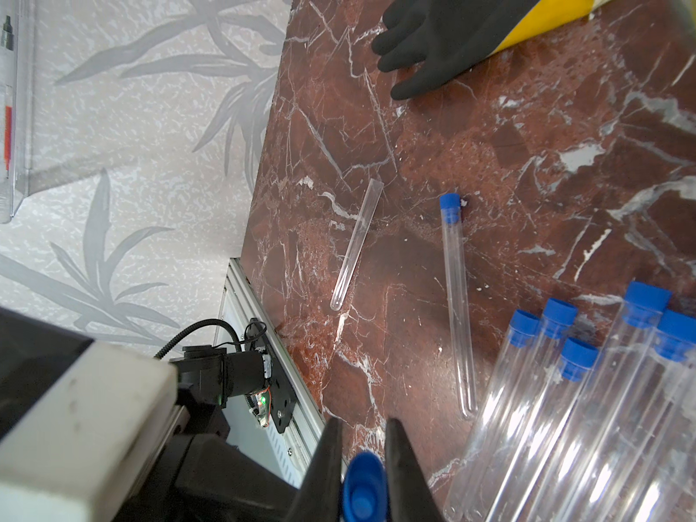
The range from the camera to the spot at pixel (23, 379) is 6 centimeters.
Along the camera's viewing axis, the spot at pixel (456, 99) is 24 centimeters out.
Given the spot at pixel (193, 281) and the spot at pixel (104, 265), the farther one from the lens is the spot at pixel (193, 281).
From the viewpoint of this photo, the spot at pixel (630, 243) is 15 centimeters away.
